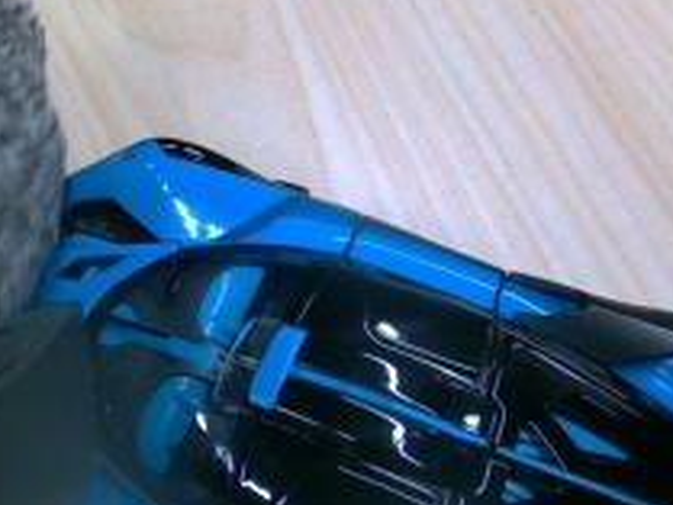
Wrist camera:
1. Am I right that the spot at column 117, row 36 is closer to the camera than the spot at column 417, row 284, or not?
No.
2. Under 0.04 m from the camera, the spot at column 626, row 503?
No.
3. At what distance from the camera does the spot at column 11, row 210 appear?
Around 0.094 m.
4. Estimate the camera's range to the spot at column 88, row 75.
Around 0.159 m.
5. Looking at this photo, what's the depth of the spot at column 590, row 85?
Around 0.156 m.
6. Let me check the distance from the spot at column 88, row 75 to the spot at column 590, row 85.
Around 0.112 m.
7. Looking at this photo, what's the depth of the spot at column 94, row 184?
Around 0.119 m.
